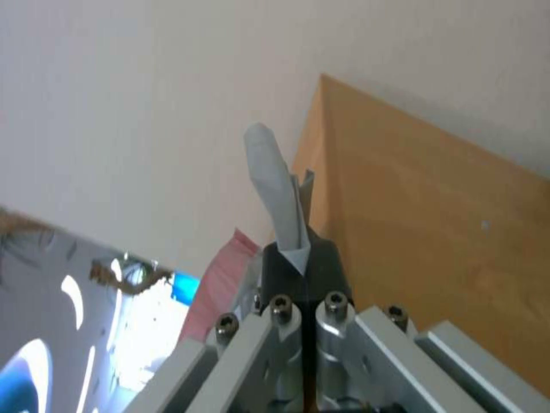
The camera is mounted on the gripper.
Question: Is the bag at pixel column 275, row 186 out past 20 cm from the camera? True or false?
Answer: false

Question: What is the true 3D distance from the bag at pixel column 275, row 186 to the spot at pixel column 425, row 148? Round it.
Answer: About 28 cm, straight-line.

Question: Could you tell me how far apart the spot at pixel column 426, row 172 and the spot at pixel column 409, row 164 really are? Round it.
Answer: Close to 2 cm.

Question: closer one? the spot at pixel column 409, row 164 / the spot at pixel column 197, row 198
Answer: Looks like the spot at pixel column 409, row 164.

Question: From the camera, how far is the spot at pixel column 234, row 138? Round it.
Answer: That's 46 cm.

